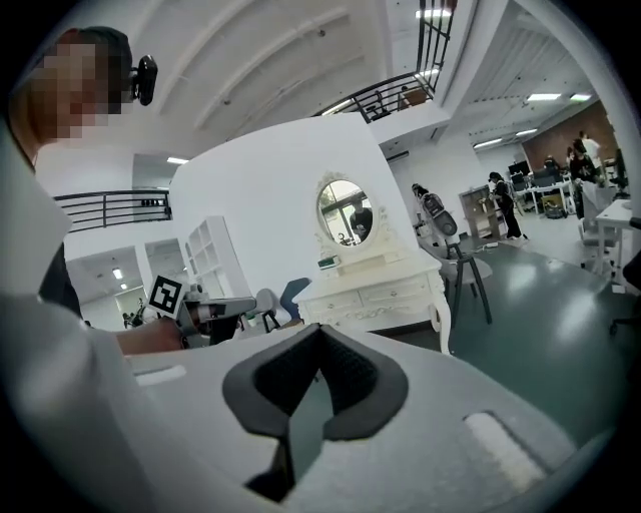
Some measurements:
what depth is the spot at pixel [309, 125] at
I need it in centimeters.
116.5 cm

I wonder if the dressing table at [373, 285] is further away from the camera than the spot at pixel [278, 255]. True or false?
false

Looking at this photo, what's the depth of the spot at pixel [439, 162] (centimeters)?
270.2 cm

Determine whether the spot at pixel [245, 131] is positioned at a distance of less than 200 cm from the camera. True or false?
false

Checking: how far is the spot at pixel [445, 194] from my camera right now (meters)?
2.807 m

